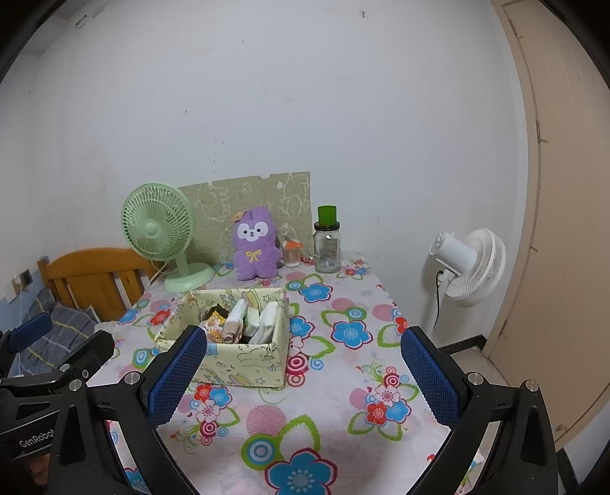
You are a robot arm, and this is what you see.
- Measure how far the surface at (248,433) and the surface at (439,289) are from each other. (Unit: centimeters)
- 73.3 centimeters.
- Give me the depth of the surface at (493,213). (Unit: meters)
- 0.777 meters.
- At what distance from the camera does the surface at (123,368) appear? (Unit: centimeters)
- 33.3 centimeters.
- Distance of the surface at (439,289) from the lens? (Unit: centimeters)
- 71.9 centimeters.
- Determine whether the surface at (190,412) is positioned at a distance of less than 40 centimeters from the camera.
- Yes.
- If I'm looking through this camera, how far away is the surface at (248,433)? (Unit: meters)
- 0.251 meters.
